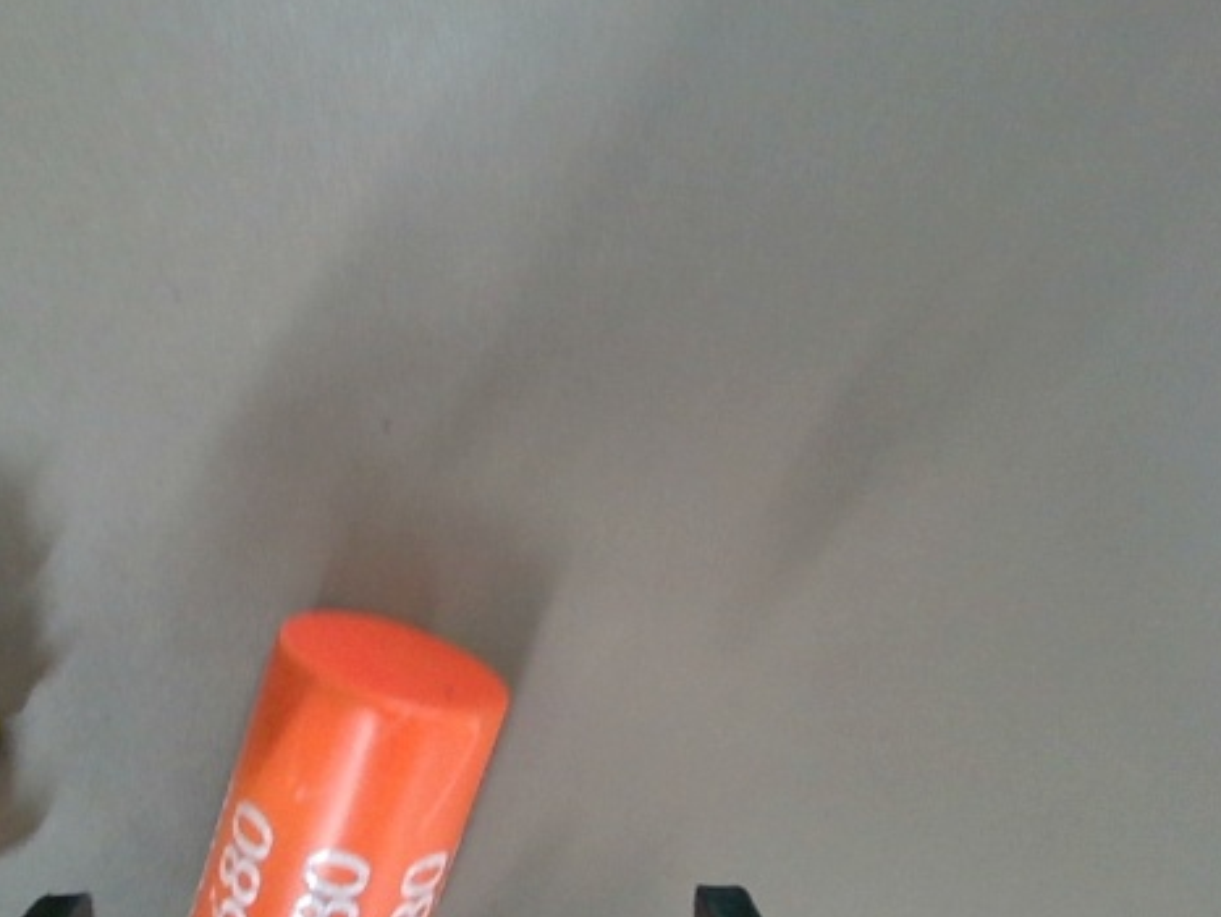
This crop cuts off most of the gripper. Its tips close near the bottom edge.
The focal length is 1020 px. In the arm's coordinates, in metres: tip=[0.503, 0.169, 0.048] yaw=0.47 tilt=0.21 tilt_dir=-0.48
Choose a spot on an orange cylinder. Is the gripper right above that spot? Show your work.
Orange cylinder: pixel (378, 716)
Spot straight below the gripper: (394, 857)
Error right in the picture ~ -0.002 m
Error up in the picture ~ 0.027 m
Picture right, in the arm's axes = (cos(yaw), sin(yaw)) = (cos(0.47), sin(0.47)) = (0.892, 0.453)
Picture up, in the arm's axes = (-sin(yaw), cos(yaw)) = (-0.453, 0.892)
Move = error right * picture right + error up * picture up = -0.002 * (0.892, 0.453) + 0.027 * (-0.453, 0.892) = (-0.014, 0.023) m
Goal = tip + move = (0.503, 0.169) + (-0.014, 0.023) = (0.489, 0.192) m
Length of the move = sqrt((-0.014)**2 + 0.023**2) = 0.027 m
Lined up (within 0.02 m)? 0.027 >= 0.02, so no
